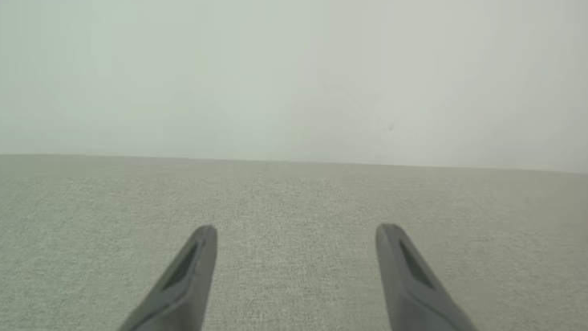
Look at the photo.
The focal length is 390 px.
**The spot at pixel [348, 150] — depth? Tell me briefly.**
From the lens, the spot at pixel [348, 150] is about 60.1 cm away.

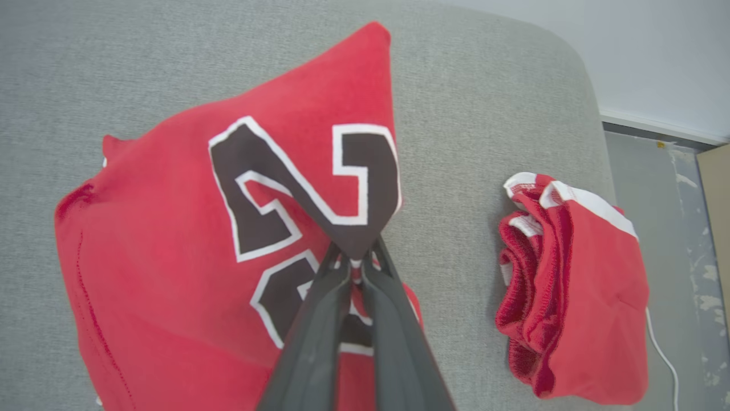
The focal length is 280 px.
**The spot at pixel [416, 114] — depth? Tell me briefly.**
From the lens, the spot at pixel [416, 114] is about 24.2 cm away.

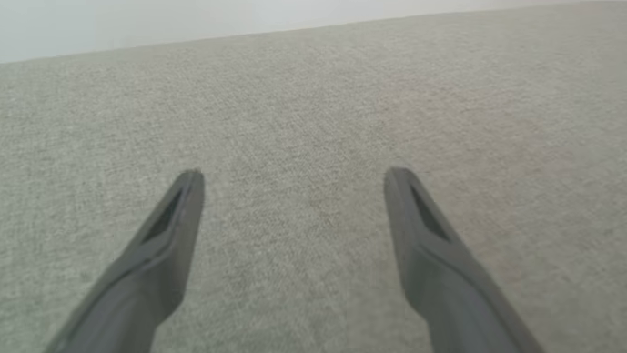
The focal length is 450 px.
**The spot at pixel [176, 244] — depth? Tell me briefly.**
From the lens, the spot at pixel [176, 244] is about 8.2 cm away.

